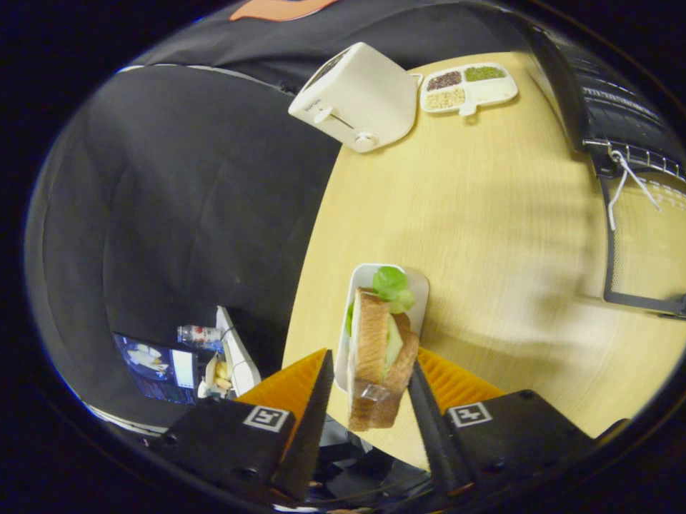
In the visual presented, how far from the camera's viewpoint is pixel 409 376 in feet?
0.349

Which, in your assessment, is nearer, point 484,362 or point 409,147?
point 484,362

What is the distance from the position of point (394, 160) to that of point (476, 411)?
0.367m

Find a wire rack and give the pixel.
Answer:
(651, 163)

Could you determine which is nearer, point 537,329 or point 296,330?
point 537,329

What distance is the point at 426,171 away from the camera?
27.2cm

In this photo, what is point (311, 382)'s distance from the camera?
10.2 centimetres

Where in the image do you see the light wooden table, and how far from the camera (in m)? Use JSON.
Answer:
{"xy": [490, 214], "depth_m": 0.190}

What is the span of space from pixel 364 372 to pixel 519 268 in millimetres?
159

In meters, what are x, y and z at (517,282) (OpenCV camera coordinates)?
(0.147, 0.024, 0.152)

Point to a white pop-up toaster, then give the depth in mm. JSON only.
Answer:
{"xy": [356, 96], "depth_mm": 224}

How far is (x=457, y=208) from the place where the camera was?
0.222 meters

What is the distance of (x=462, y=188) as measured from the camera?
224mm

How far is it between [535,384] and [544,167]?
23.9 centimetres

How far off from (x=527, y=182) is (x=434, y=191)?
115 mm

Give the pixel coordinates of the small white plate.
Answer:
(416, 293)

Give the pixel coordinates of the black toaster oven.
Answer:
(619, 100)

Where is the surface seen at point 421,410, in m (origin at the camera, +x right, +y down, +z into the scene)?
(0.034, 0.082, 0.078)

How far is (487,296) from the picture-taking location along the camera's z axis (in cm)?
17.0

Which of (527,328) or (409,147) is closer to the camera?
(527,328)

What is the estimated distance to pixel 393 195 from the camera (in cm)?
30.5

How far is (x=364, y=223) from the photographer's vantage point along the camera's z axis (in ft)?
1.083
